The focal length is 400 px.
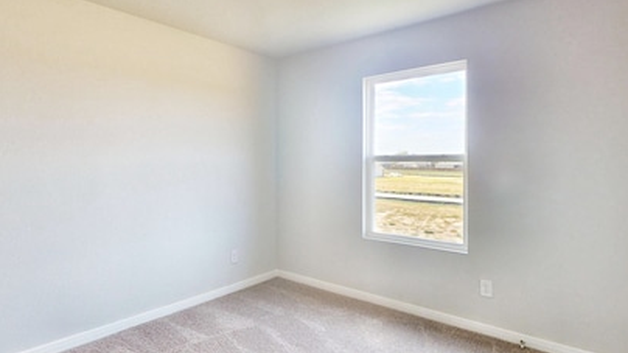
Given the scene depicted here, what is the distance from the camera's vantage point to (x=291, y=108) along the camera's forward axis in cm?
409

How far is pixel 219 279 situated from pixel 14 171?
1965 mm

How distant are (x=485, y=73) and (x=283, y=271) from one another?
2.65 m

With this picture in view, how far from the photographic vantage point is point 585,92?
2623 mm

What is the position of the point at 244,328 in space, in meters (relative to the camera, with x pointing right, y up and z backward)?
(-0.54, -1.14, -2.99)

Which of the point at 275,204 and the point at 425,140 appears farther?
the point at 275,204

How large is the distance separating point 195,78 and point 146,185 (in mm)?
1040

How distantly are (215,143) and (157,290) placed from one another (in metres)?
1.35

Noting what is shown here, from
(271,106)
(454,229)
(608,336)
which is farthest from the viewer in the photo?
(271,106)

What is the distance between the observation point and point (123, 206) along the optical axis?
2865 millimetres

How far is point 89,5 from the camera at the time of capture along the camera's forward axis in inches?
101

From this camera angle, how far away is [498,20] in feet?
9.50

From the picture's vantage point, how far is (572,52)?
2644 millimetres

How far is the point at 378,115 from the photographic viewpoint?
11.8ft

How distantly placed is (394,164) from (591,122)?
1380mm

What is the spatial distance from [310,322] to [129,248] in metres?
1.51

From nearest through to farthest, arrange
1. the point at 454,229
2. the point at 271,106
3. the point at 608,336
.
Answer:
the point at 608,336
the point at 454,229
the point at 271,106

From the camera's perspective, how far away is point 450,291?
126 inches

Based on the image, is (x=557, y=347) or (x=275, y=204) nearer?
(x=557, y=347)

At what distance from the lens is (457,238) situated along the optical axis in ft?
10.5

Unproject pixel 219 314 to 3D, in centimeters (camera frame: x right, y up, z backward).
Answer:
(-79, -113, -322)

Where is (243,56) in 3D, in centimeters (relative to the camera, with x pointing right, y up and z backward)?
(-72, 119, -384)

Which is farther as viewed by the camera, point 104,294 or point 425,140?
point 425,140
